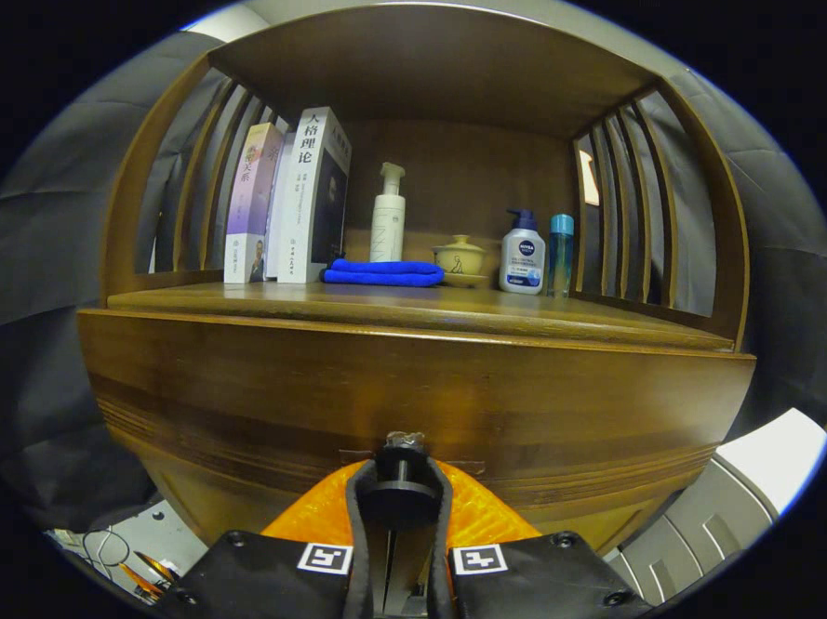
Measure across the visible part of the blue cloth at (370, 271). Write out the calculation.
Real span ~ 13.4 cm
Endpoints: (324, 270), (443, 275)
Apparent span = sqrt((443 - 324)**2 + (275 - 270)**2) = 119 px
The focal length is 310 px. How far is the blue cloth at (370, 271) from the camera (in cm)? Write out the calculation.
Depth = focal length * real span / apparent span = 310 * 13.4 / 119 = 34.9 cm
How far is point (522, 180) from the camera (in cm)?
43.0
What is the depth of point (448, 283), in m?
0.403
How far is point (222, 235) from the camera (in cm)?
31.7
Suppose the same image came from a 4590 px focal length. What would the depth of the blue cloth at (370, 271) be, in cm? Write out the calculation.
Depth = focal length * real span / apparent span = 4590 * 13.4 / 119 = 516.9 cm
